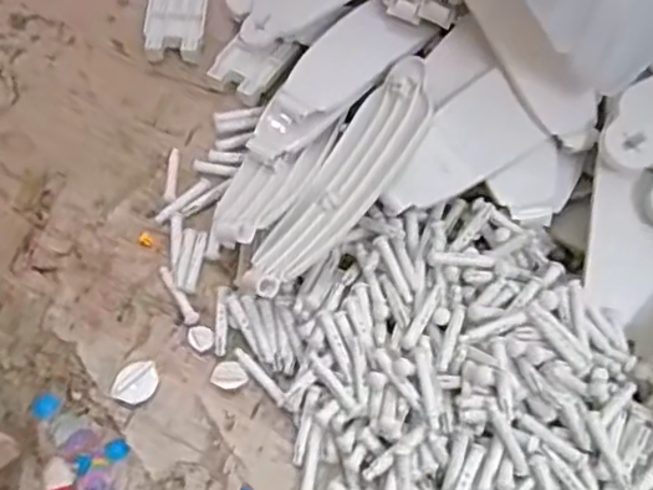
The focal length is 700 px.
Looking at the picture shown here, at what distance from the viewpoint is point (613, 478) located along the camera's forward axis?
1.038 ft

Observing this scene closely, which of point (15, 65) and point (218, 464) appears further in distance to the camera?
point (15, 65)

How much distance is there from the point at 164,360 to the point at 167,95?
0.190 meters

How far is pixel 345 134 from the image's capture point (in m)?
0.412

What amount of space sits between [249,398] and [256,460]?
32 millimetres

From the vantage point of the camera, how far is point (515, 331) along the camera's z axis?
1.121 feet

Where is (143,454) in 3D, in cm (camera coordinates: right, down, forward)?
(-9.1, 10.4, 34.7)

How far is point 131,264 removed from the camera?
0.401 m

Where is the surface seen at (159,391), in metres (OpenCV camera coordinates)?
(-0.087, 0.076, 0.364)

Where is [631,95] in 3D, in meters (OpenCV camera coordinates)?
(0.165, -0.081, 0.376)

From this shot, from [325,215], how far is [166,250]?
0.319ft

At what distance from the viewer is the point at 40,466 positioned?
1.128 ft

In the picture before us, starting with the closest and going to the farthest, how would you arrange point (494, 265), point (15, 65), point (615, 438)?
point (615, 438), point (494, 265), point (15, 65)

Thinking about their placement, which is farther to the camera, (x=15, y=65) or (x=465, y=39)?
(x=15, y=65)

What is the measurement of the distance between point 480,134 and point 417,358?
0.438 ft

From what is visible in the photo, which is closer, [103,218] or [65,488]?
[65,488]

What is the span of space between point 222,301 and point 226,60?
0.574 feet

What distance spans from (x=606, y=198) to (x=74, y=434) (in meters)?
0.301

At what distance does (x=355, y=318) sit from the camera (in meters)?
0.357

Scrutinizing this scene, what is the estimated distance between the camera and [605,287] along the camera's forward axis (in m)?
0.358

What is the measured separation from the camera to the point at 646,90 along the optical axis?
1.247 ft

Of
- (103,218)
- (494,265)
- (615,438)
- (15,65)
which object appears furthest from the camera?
(15,65)

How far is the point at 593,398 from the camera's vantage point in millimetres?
334
